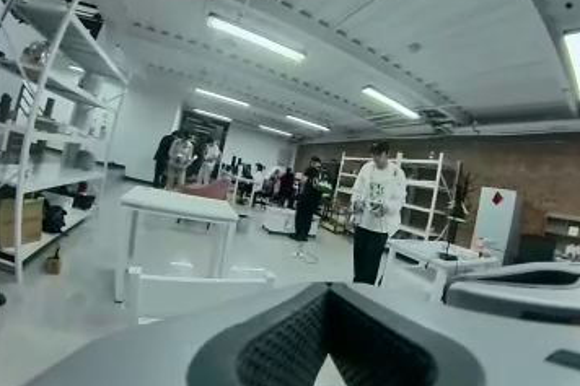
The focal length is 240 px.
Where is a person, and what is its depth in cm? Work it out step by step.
Position in the image: (375, 215)
Edges: (352, 213), (399, 213)
Apparent size = 399 - 352 = 47 px
True size: about 45.2 cm
Depth = focal length * true size / apparent size = 240 * 45.2 / 47 = 230.8 cm
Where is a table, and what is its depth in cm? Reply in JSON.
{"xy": [176, 204], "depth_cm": 161.1}
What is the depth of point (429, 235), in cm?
390.4
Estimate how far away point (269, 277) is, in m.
0.63
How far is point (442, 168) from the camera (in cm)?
444.8
